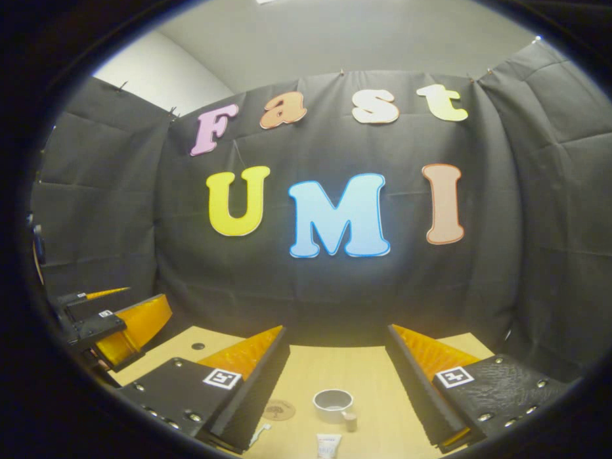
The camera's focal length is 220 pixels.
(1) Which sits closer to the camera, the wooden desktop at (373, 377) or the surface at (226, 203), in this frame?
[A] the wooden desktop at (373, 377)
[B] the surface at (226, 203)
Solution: [A]
